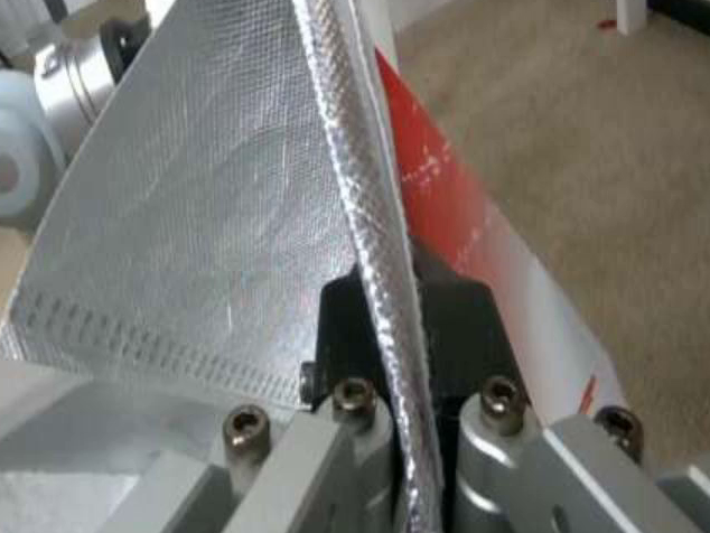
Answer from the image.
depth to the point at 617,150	913 millimeters
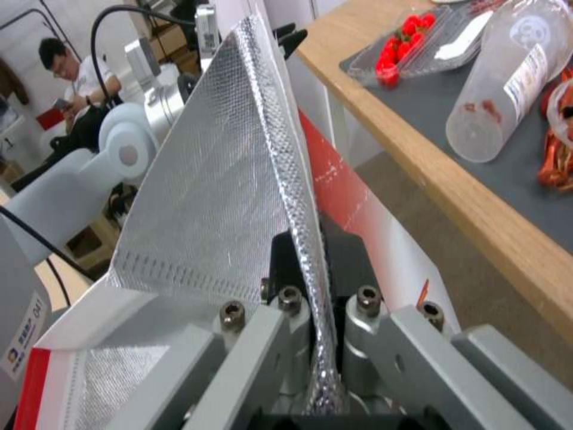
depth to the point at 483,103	279 millimeters
